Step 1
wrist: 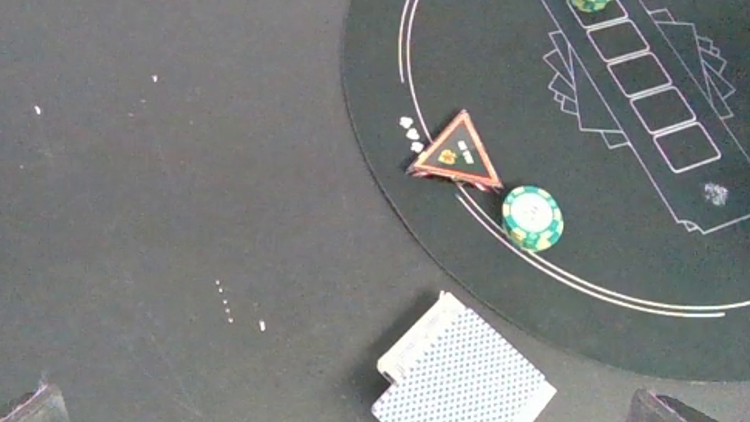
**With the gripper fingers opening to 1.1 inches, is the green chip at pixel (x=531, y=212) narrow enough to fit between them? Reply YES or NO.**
NO

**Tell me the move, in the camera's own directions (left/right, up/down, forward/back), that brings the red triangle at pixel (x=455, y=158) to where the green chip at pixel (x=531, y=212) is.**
1.9 inches right, then 1.5 inches down, then 0.8 inches back

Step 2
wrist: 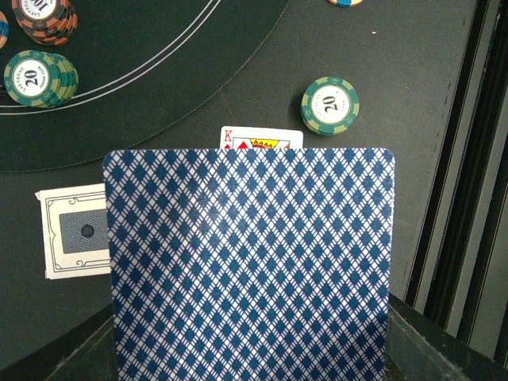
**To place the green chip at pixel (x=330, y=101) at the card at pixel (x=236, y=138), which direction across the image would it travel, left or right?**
left

